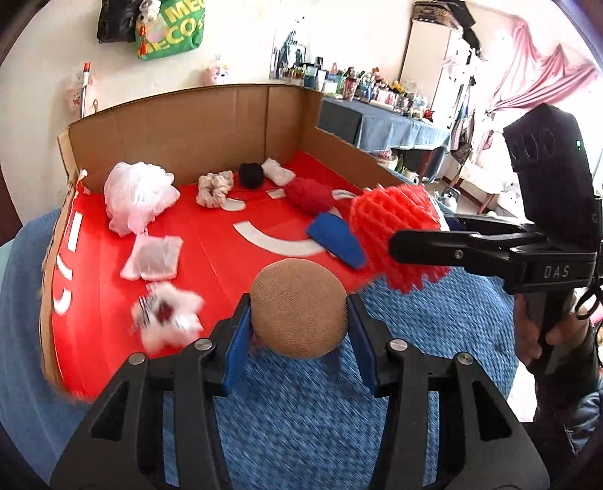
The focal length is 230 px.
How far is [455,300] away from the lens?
0.22 m

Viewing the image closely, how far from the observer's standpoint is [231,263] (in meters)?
0.21

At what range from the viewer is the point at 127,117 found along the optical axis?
0.19 metres

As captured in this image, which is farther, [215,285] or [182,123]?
[182,123]

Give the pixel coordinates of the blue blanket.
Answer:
[415,324]

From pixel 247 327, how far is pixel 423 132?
5.192ft

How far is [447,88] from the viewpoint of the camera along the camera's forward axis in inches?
55.16

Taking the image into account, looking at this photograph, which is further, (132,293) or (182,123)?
(182,123)

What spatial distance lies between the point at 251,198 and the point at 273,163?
77 millimetres

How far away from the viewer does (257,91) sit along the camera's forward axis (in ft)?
0.90

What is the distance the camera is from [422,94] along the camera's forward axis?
1.55 meters

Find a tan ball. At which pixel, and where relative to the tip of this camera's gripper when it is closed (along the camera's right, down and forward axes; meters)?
(300,305), offset (0.001, -0.004, -0.024)

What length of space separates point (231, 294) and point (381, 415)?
157mm

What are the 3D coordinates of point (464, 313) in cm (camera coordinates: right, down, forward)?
(18.6, 8.2, 20.5)

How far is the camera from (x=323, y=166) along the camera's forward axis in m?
0.35

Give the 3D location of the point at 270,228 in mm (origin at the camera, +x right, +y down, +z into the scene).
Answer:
(-33, -14, 260)

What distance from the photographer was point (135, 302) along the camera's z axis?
0.16 metres

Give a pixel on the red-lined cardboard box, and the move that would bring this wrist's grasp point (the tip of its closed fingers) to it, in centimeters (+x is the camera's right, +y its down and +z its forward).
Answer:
(196, 124), offset (-13.5, -18.7, 12.7)

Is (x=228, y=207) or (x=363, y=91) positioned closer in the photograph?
(x=228, y=207)

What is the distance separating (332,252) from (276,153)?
209mm
